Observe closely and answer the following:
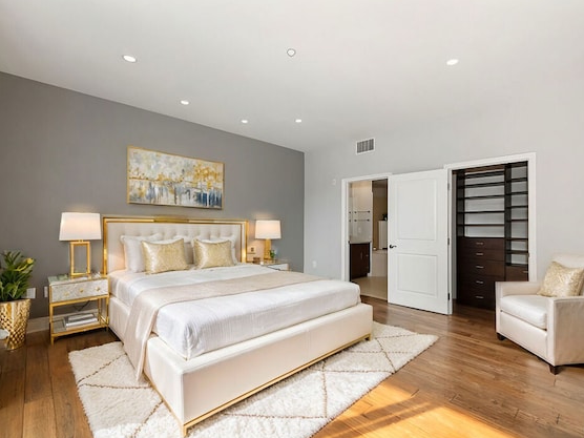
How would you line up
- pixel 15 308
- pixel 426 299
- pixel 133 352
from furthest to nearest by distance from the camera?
pixel 426 299 > pixel 15 308 > pixel 133 352

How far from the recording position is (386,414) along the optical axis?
1.97 metres

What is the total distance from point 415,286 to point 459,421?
277cm

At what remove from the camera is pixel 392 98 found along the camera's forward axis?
12.1ft

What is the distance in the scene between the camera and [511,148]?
3.75m

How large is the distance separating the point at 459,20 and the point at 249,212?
398cm

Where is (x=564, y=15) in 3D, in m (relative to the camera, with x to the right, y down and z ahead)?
(2.02, -1.51, 2.20)

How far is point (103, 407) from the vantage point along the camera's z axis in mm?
2050

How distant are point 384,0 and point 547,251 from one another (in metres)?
3.30

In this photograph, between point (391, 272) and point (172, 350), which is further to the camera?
point (391, 272)

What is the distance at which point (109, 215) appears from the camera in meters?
3.93

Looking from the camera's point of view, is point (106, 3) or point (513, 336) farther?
point (513, 336)

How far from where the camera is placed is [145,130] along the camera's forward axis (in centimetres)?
425

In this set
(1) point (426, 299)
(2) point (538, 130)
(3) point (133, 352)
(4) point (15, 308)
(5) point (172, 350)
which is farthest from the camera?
(1) point (426, 299)

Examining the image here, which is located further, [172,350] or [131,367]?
[131,367]

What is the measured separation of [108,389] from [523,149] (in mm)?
4875

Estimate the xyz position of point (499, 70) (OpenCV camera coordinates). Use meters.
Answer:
(2.09, -1.49, 3.00)

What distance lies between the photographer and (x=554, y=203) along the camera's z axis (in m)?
3.41

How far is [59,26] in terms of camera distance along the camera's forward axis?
97.5 inches

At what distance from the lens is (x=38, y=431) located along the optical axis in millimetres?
1843

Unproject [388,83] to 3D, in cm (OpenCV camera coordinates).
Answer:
(106, -148, 331)

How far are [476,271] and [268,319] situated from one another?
386 cm

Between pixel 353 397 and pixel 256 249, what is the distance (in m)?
3.59
